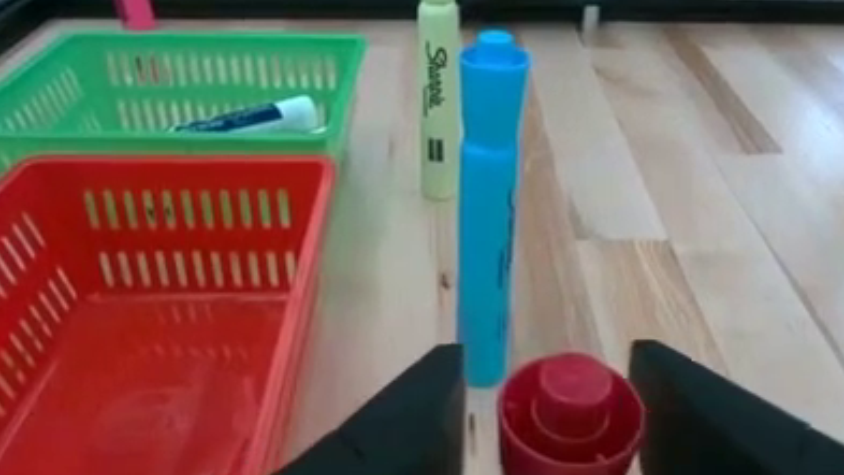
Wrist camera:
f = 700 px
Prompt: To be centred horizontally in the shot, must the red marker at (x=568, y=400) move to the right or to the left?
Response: Left.

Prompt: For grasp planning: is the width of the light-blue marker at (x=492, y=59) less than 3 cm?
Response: Yes.

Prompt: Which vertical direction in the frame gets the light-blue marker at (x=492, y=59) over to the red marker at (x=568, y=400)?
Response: Down.

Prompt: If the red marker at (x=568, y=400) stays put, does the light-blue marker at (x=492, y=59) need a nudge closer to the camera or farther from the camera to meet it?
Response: Closer.

